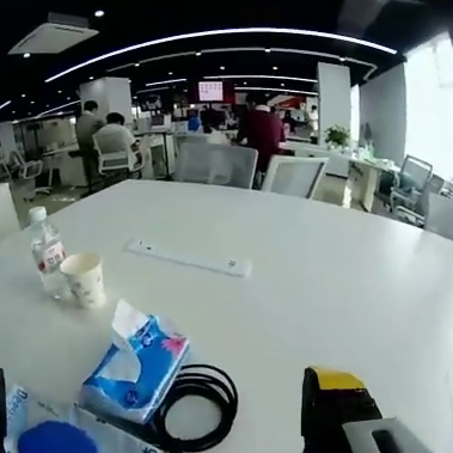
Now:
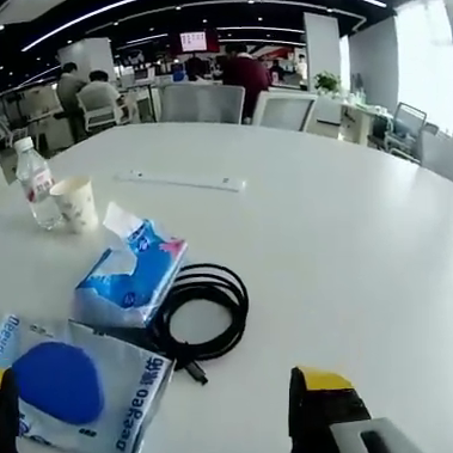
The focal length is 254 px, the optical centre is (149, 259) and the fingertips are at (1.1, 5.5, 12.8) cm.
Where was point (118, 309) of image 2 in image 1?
[121, 408]
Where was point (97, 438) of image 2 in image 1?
out of view
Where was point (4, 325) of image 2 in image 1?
[12, 397]
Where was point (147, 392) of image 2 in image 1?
out of view
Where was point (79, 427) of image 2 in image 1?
out of view
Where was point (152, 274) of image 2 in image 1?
[153, 374]
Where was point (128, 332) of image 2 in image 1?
[128, 424]
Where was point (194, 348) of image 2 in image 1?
[185, 443]
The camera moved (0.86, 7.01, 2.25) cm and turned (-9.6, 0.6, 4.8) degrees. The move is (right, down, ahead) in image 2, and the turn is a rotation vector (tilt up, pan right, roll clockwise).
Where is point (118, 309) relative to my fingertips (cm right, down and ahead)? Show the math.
Same point in image 1: (121, 408)
Lens distortion: too large to triangulate
Depth by eye ≈ 23.4 cm
Right of the camera = (x - centre x) × depth / focal length = (118 - 149) × 23.4 / 254 = -2.9 cm
Down from the camera = (y - centre y) × depth / focal length = (309 - 259) × 23.4 / 254 = 4.6 cm
Offset = (right, down, depth) - fingertips = (-2.9, 4.6, 23.4) - (1.1, 5.5, 12.8) = (-4.0, -0.9, 10.6) cm
Between the fingers? no
